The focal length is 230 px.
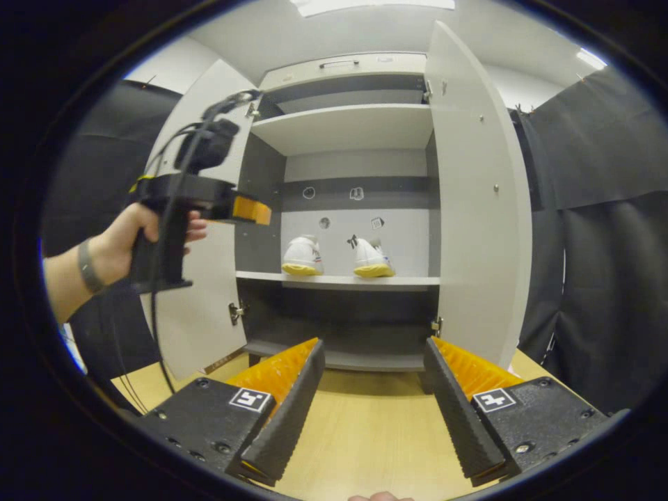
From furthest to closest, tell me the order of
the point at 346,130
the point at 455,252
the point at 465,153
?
the point at 346,130, the point at 455,252, the point at 465,153

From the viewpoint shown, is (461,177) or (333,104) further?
(333,104)

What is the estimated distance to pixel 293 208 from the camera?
2.506 feet

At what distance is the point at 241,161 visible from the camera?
0.498 metres

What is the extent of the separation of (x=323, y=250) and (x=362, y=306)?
0.797 ft

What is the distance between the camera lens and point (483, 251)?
0.199 metres

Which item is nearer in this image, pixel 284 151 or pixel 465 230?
pixel 465 230

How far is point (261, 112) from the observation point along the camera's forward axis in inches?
20.24

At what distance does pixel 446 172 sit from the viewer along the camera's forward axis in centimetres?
32.8

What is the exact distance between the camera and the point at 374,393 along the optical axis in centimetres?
44.0

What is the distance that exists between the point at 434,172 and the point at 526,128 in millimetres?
965

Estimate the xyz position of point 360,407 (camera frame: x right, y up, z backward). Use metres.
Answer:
(0.042, -0.406, -0.388)

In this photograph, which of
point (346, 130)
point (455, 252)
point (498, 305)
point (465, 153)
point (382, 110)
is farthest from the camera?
point (346, 130)

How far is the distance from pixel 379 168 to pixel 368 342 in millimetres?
600

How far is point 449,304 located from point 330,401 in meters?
0.385

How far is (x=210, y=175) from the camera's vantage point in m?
0.403

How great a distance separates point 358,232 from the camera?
27.80 inches

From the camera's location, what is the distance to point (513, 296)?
0.132 m

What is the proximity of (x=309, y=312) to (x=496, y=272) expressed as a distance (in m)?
0.662

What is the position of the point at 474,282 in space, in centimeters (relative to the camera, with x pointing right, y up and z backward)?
(16.5, -4.4, -22.4)

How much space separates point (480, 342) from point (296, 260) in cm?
34.3

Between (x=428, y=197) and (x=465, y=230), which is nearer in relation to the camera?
(x=465, y=230)

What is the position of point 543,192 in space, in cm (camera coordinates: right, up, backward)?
(97.7, 33.6, -67.1)
